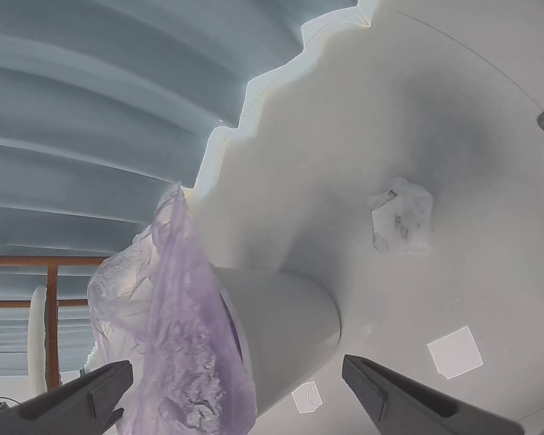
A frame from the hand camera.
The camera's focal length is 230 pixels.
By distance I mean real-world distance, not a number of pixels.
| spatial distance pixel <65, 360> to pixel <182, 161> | 2754 mm |
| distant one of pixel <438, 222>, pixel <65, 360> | pixel <65, 360> |
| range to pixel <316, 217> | 417 mm |
